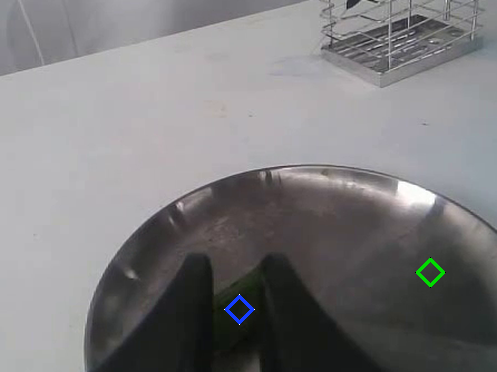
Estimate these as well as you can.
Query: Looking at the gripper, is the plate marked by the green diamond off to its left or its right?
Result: right
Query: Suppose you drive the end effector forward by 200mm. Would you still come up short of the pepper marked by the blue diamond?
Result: No.
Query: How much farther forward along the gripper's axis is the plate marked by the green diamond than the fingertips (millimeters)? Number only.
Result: 184
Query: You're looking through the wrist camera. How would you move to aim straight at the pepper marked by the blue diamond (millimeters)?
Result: right 5, then down 122
